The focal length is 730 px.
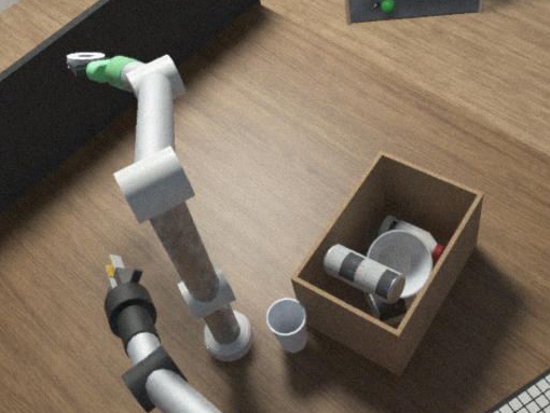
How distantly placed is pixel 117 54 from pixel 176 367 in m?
0.929

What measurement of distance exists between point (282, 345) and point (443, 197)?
1.285ft

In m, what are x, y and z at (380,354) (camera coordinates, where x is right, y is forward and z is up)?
(0.177, 1.231, -0.248)

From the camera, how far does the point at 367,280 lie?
1185 millimetres

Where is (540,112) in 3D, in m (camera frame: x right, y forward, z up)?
(0.936, 2.542, 0.330)

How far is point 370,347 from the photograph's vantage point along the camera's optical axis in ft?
4.051

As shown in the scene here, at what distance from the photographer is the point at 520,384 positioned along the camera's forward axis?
48.07 inches

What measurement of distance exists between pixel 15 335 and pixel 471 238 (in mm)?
884

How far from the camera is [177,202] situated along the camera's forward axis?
84.5 centimetres

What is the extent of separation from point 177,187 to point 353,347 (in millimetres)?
588

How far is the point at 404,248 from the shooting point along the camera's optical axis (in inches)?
50.64

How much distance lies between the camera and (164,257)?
1465mm

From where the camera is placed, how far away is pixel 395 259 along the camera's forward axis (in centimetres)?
128.5

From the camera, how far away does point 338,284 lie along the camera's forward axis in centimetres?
137.0
